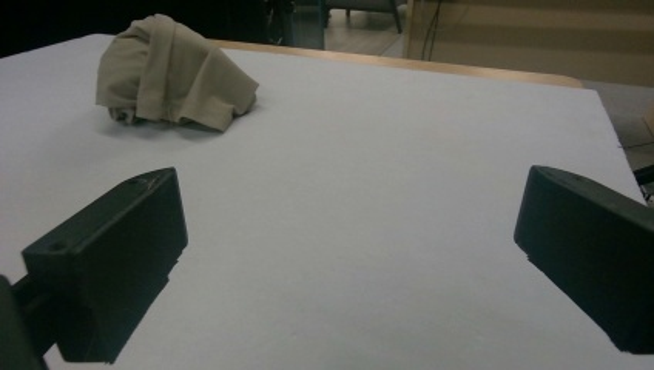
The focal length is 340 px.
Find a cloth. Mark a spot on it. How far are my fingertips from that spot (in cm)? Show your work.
Where the fingertips would meet: at (352, 204), depth ≈ 11.2 cm
Cloth: at (171, 74), depth ≈ 30.3 cm
Forward = object depth - fingertip depth = 30.3 - 11.2 = 19.1 cm
Right of the fingertips ≈ -14.9 cm
Down from the fingertips ≈ -10.7 cm
Distance = √(forward² + right² + down²) = √(19.1² + (-14.9)² + (-10.7)²) = 26.5 cm
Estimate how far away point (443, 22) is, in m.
1.310
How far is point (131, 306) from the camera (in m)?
0.065
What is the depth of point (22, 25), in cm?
64.1
